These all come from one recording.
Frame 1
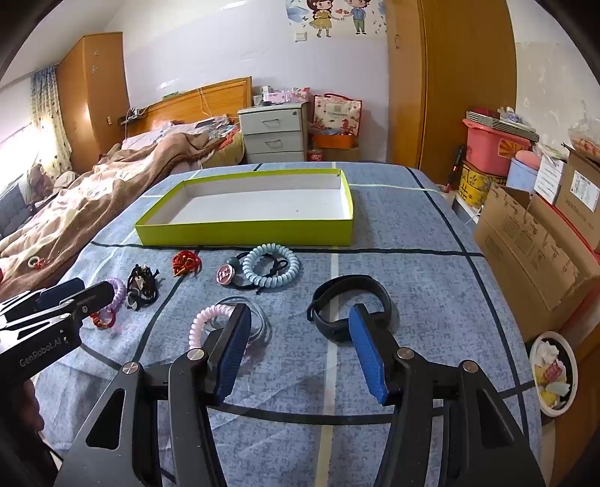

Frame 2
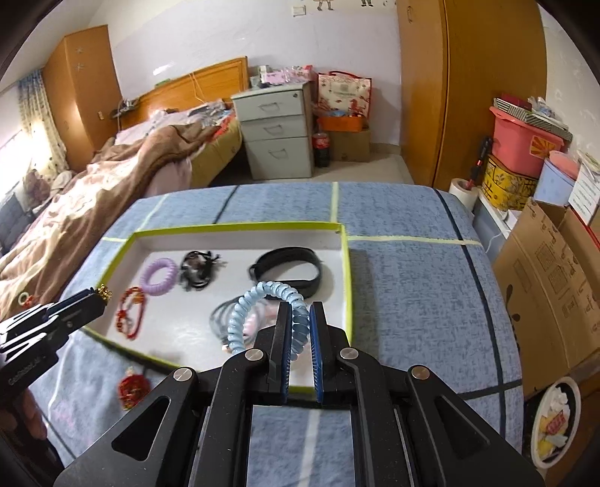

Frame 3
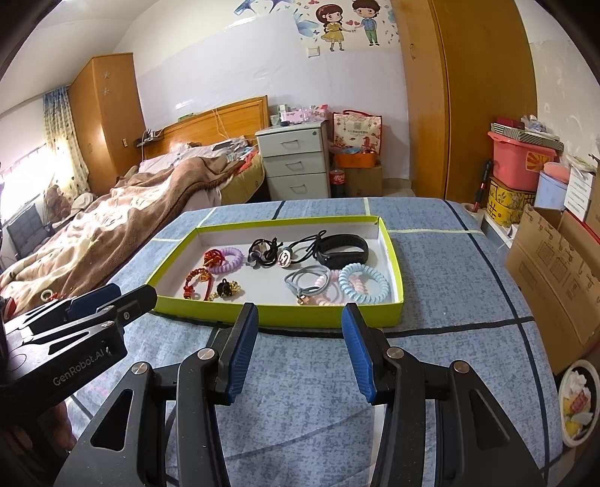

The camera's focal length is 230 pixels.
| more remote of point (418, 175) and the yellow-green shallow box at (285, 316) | point (418, 175) |
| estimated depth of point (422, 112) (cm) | 98.5 |
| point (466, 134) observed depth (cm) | 68.4 |
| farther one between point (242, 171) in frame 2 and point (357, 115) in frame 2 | point (242, 171) in frame 2 |
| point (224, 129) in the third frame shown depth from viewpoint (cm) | 160.1 |
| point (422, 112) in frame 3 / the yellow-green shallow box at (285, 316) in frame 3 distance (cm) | 135.2 |
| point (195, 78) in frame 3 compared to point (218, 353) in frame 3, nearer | point (218, 353) in frame 3 |
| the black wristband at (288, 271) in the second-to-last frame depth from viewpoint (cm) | 22.0 |
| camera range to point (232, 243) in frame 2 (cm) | 24.7 |
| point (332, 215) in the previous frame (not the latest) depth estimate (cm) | 27.1 |
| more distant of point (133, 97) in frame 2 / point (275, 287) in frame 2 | point (133, 97) in frame 2 |
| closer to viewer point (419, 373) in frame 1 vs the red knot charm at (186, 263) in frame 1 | point (419, 373) in frame 1 |
